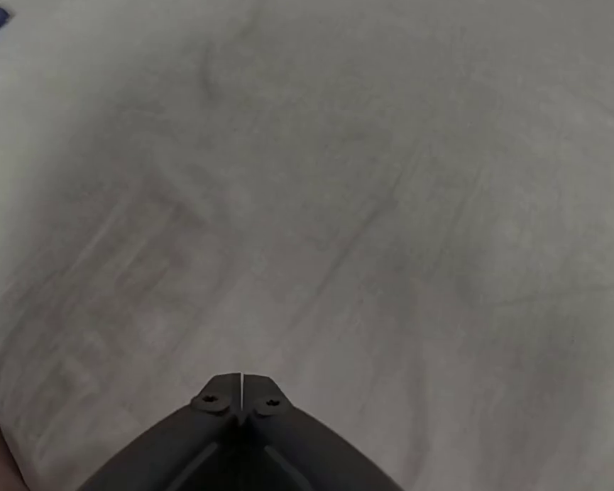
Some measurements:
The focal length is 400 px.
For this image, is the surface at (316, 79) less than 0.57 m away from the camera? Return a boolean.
true

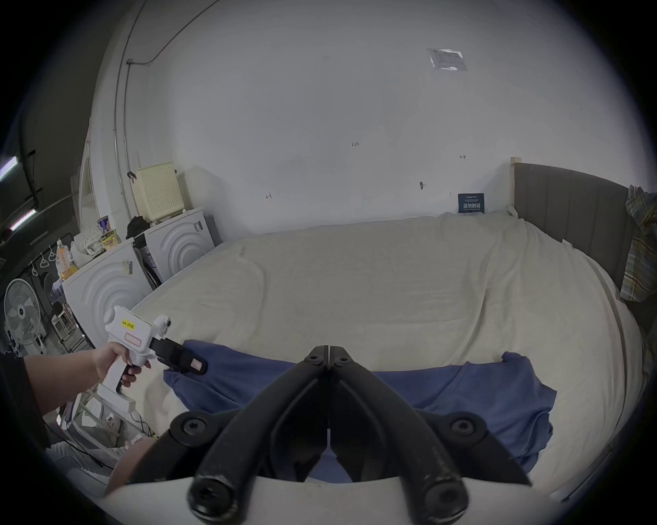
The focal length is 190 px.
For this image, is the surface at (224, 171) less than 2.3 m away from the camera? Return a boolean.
true

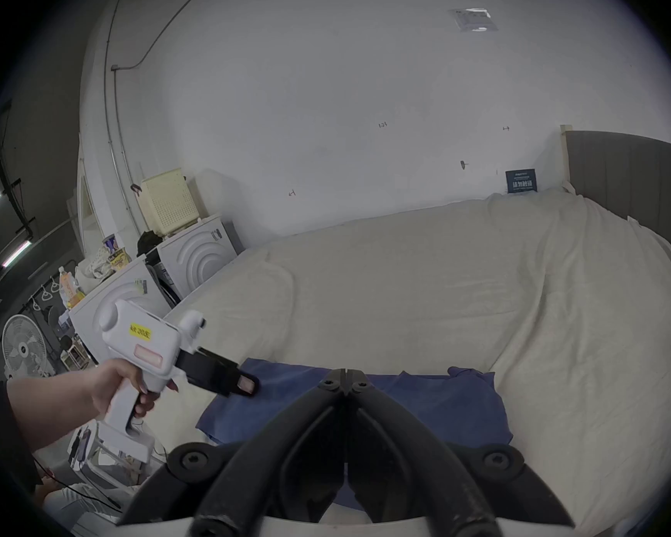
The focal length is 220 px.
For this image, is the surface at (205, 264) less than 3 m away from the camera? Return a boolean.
true

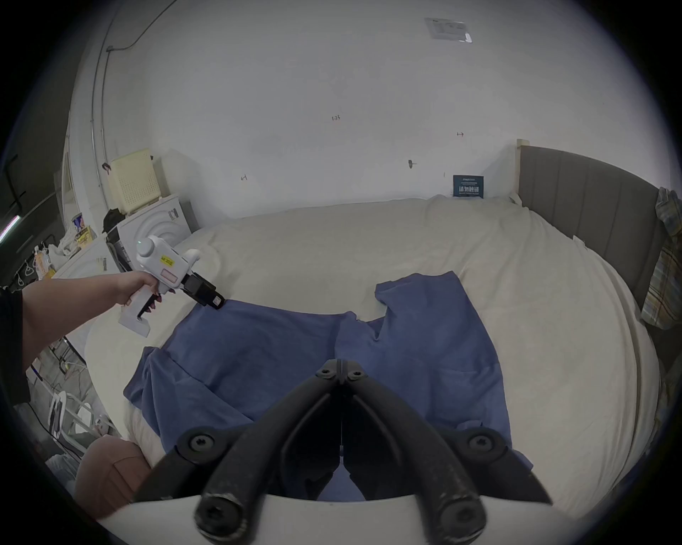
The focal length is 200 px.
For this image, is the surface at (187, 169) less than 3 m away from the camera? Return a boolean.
true

